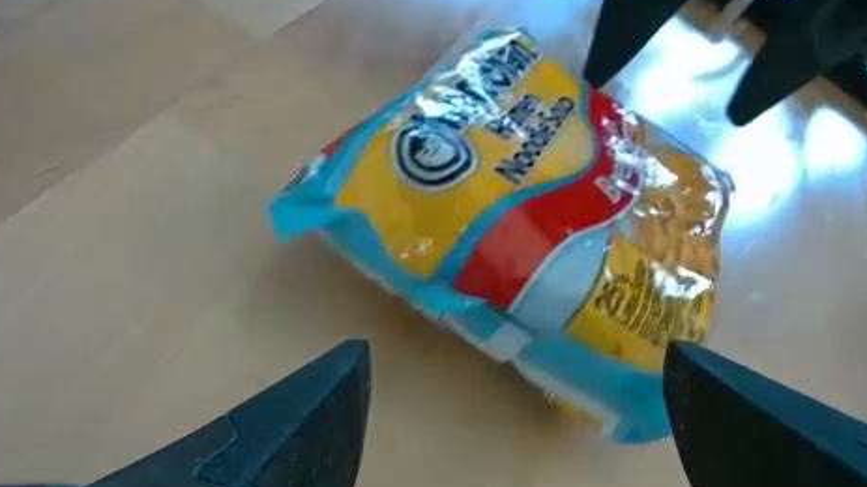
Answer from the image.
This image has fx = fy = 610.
### Does the beef packet located at (x=508, y=227) fit in 21 centimeters of space side to side?
[A] No
[B] Yes
[B] Yes

### What's the depth to the beef packet located at (x=508, y=227)?
[A] 34 centimeters
[B] 73 centimeters
[C] 7 centimeters
[D] 16 centimeters
[D] 16 centimeters

